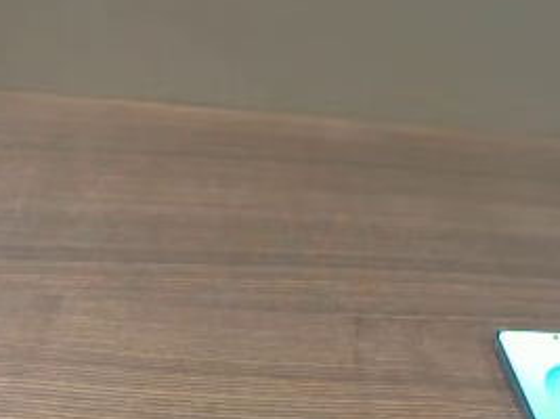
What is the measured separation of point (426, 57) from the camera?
2.014 feet

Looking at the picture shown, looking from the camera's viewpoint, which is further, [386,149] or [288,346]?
[386,149]

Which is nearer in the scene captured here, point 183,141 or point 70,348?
point 70,348

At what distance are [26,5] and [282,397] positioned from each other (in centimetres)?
42.0

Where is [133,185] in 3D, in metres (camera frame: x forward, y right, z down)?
(0.492, -0.107, -0.018)

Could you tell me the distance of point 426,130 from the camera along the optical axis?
0.632 metres

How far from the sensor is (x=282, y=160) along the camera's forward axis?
55.1cm

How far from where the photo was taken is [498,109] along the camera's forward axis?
64.4cm

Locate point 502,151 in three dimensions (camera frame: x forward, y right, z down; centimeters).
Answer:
(61.5, 19.9, -5.2)

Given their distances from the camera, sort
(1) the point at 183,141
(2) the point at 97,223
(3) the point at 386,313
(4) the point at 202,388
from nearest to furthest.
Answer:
(4) the point at 202,388
(3) the point at 386,313
(2) the point at 97,223
(1) the point at 183,141

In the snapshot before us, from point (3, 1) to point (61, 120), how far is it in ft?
0.383

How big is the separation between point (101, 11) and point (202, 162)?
6.70 inches

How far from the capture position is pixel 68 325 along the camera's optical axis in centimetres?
36.0

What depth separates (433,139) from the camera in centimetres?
62.0

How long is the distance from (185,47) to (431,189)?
24.7cm

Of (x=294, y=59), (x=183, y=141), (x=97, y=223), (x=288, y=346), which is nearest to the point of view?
(x=288, y=346)

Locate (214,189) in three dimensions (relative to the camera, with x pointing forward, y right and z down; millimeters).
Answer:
(499, -48, -15)

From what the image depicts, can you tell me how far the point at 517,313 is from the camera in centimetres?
41.5

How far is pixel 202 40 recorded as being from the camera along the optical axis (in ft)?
1.956

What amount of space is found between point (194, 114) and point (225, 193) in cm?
14.1

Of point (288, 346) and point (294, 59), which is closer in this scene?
point (288, 346)

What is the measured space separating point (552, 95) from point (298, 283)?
36.4 centimetres

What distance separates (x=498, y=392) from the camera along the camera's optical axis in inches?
14.01
